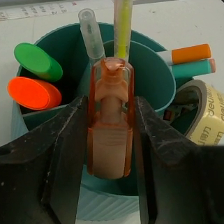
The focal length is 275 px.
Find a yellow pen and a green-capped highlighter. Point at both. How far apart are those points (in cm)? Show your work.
Yellow pen: pixel (123, 6), depth ≈ 17.1 cm
Green-capped highlighter: pixel (38, 61), depth ≈ 16.8 cm
Difference across the image ≈ 6.2 cm
Depth difference = 17.1 - 16.8 = 0.3 cm
Distance = sqrt(difference across the image^2 + depth difference^2) = sqrt(6.2^2 + 0.3^2) = 6.2 cm
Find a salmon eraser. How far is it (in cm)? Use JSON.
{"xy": [109, 128], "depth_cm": 13.6}
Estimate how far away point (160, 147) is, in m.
0.08
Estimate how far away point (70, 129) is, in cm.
9.8
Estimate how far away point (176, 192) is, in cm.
5.1
